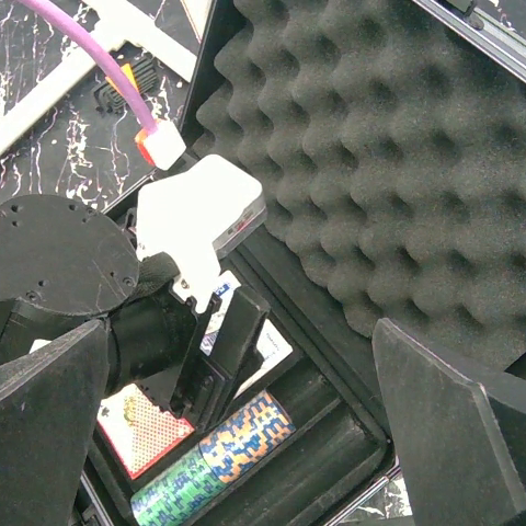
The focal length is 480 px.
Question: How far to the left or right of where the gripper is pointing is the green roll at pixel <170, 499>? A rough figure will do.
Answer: Left by 6 cm.

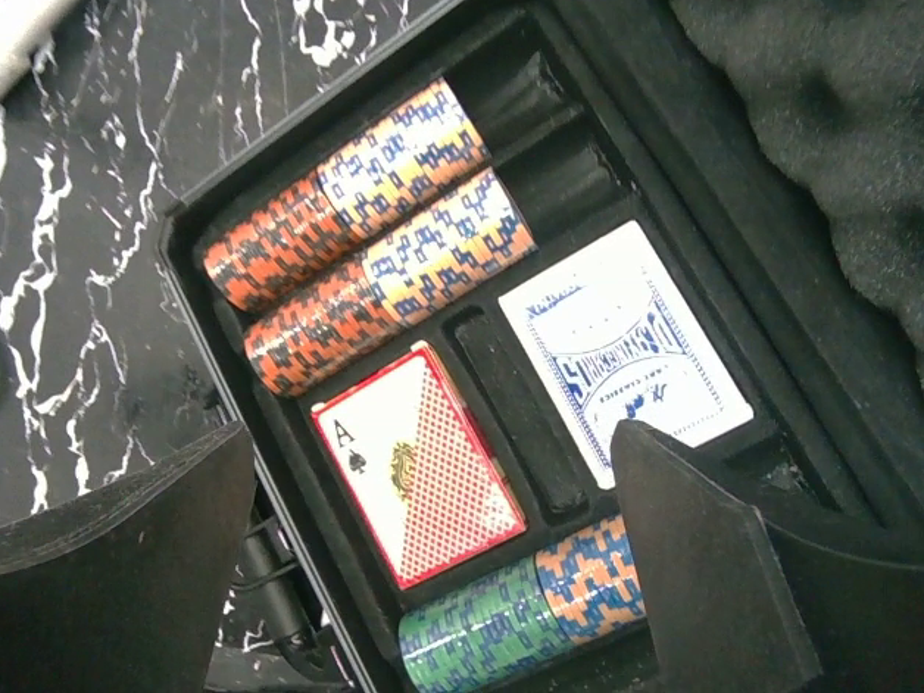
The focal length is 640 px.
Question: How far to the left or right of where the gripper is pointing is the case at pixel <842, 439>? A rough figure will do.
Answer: Right by 14 cm.

